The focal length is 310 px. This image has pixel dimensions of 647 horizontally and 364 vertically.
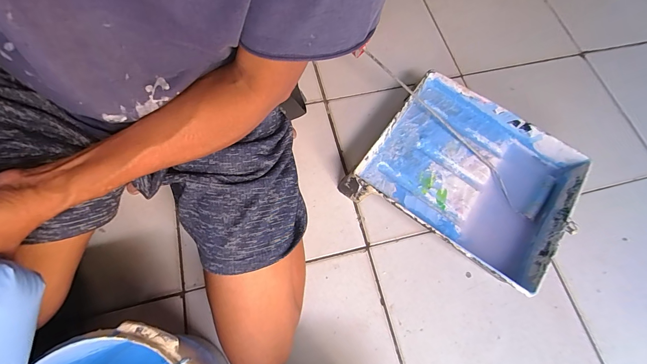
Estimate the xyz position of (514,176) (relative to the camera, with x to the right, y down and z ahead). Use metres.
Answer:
(0.369, -0.011, 0.590)

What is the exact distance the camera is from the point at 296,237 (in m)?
0.418

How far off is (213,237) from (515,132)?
0.570 meters

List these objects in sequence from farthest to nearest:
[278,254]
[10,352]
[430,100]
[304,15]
1. [430,100]
2. [278,254]
3. [10,352]
4. [304,15]

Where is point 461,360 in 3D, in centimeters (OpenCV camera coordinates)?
(22.0, 28.4, 48.7)

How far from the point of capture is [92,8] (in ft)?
0.727

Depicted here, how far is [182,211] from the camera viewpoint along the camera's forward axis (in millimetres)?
404

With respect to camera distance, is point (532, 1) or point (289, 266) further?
point (532, 1)

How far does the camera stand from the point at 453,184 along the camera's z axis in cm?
56.3

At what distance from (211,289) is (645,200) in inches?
32.66

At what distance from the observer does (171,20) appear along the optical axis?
0.214 meters

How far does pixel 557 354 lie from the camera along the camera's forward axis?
49.4cm

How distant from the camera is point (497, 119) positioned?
0.590 meters

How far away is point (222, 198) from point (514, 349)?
0.514 metres

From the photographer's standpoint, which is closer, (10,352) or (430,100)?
(10,352)

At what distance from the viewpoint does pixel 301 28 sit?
0.770 ft

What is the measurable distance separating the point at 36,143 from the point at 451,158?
60.1 cm

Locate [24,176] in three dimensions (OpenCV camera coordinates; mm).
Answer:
(-263, -4, 269)

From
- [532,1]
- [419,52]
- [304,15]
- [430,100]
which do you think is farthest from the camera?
[532,1]

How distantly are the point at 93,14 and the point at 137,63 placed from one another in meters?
0.048

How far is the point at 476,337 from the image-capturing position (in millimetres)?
501

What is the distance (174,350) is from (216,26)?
31.1 centimetres

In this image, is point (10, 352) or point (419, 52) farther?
point (419, 52)
